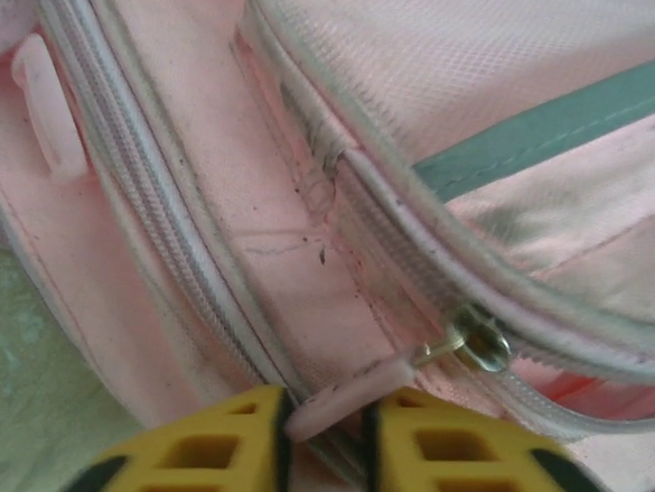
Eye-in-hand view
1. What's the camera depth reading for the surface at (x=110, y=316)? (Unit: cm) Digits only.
12.3
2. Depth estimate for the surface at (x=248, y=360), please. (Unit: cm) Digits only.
10.0
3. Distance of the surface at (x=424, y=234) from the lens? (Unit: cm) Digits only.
8.5
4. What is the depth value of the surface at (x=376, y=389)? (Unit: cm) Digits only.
7.9
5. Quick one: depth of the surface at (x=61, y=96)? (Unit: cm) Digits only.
11.3
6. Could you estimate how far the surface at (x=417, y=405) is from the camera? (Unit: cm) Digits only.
7.8
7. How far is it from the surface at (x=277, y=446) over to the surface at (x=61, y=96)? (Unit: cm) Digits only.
10.4
